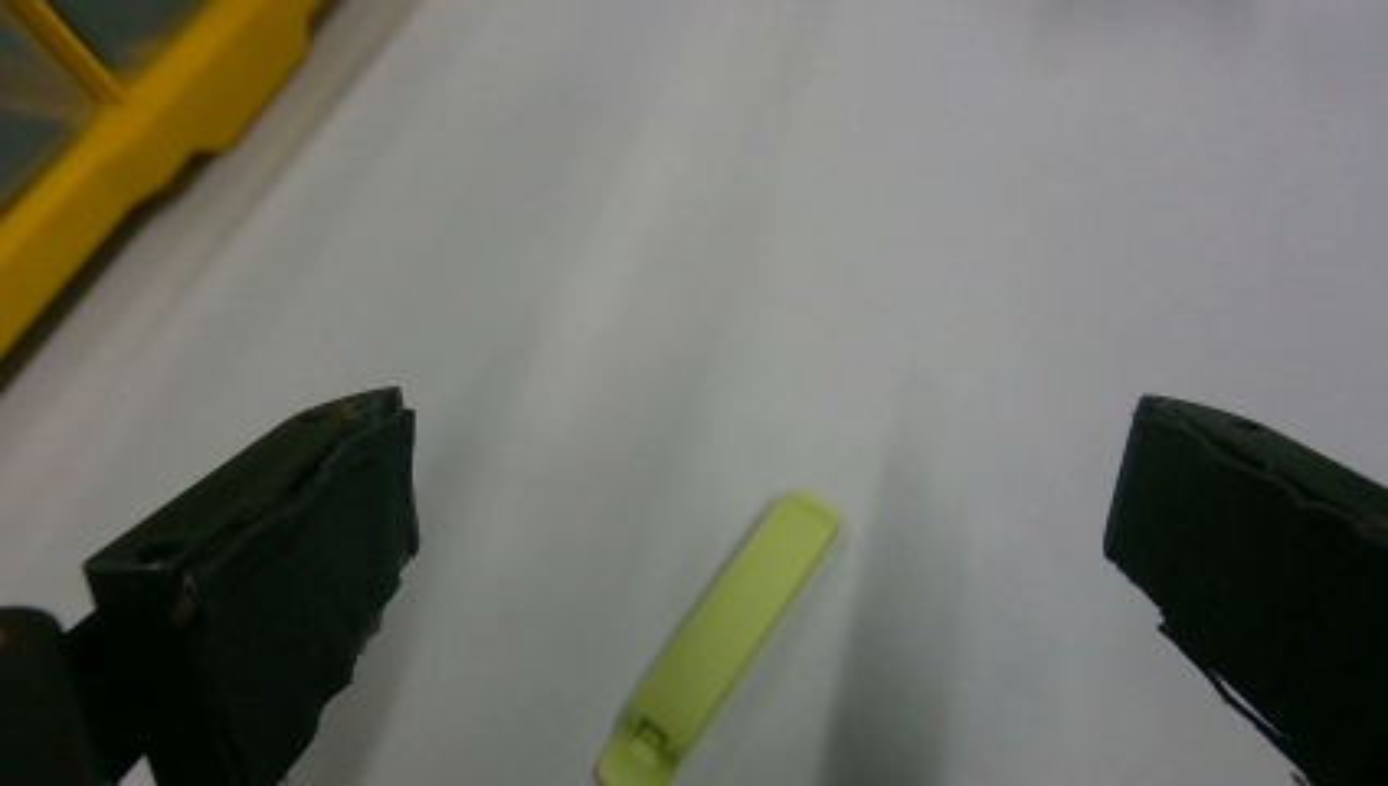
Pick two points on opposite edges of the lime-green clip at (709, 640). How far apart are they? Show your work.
True size ≈ 1.3 cm
Edges: (685, 624), (745, 664)
Apparent size = sqrt((745 - 685)^2 + (664 - 624)^2) = 72 px
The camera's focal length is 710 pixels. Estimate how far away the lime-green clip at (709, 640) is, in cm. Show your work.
Depth = focal length * true size / apparent size = 710 * 1.3 / 72 = 12.8 cm
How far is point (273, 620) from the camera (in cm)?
6.5
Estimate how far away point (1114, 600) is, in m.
0.138
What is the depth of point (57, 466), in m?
0.168
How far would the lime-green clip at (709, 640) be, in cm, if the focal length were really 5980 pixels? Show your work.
Depth = focal length * true size / apparent size = 5980 * 1.3 / 72 = 108.0 cm
